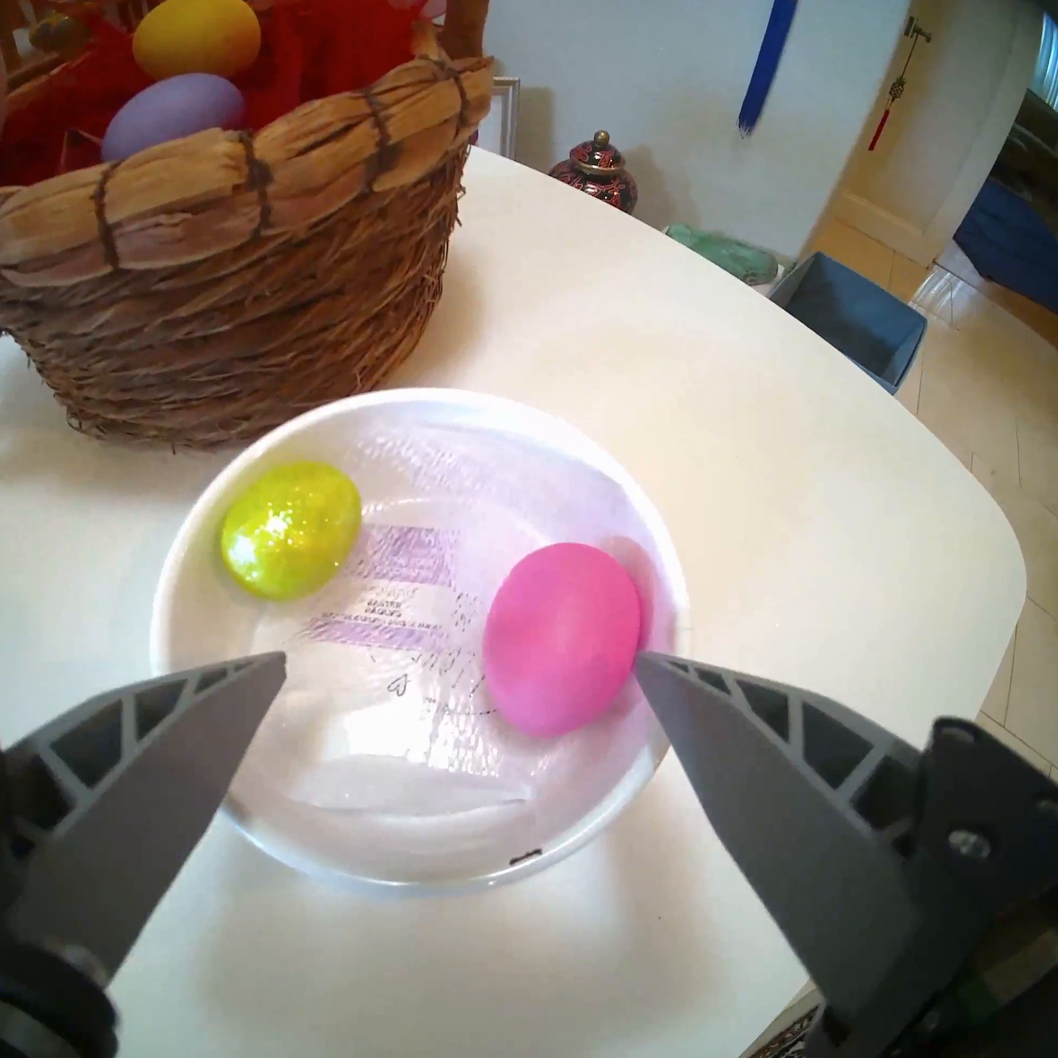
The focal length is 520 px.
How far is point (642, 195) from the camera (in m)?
1.257
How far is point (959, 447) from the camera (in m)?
1.341
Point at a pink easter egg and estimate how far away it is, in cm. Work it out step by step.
Location: (562, 636)
Edge pixels: (534, 735), (586, 545)
Apparent size = sqrt((586 - 534)**2 + (735 - 545)**2) = 197 px
Real size ~ 5.1 cm
Depth = focal length * real size / apparent size = 520 * 5.1 / 197 = 13.5 cm
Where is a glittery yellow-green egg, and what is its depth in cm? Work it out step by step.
Location: (292, 531)
Edge pixels: (237, 583), (346, 474)
Apparent size = sqrt((346 - 237)**2 + (583 - 474)**2) = 154 px
Real size ~ 4.3 cm
Depth = focal length * real size / apparent size = 520 * 4.3 / 154 = 14.5 cm
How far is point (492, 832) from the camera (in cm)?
12.1
